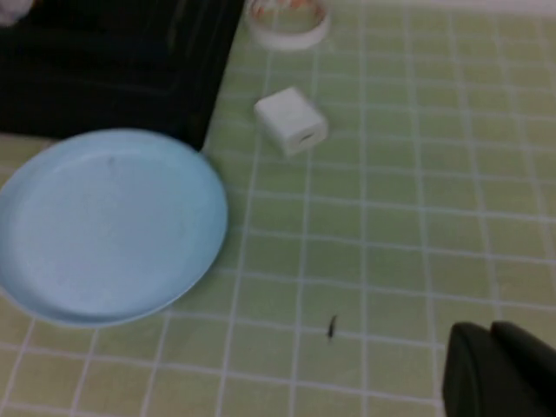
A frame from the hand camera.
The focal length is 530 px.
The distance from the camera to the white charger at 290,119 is 48 centimeters.
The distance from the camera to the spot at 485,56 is 58 centimeters.
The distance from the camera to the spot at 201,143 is 50 centimeters.
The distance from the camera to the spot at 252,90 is 55 centimeters.
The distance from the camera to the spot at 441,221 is 45 centimeters.
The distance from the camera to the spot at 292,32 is 61 centimeters.
